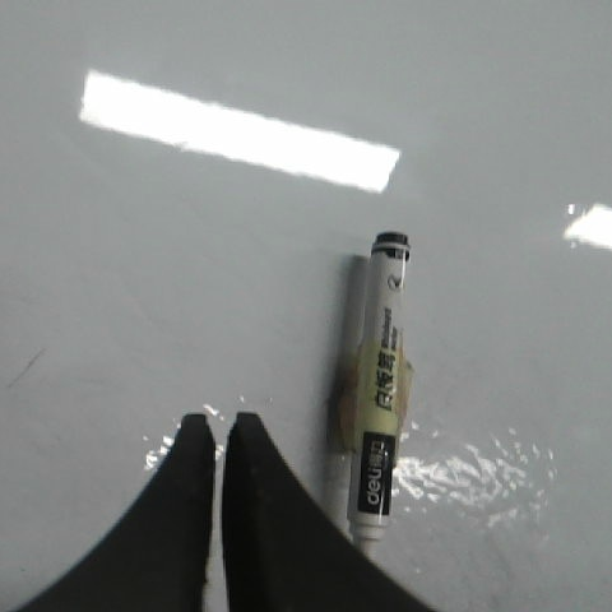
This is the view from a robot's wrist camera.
am I lined up on the board at (7, 255) to within 0.032 meters
(Y/N)
N.

Looking down the gripper's axis, how far ahead of the tips is the short thin dark scratch at (26, 370)?
About 0.089 meters.

Is my end effector aligned on the marker at (375, 389) inside 0.034 meters? (Y/N)
N.

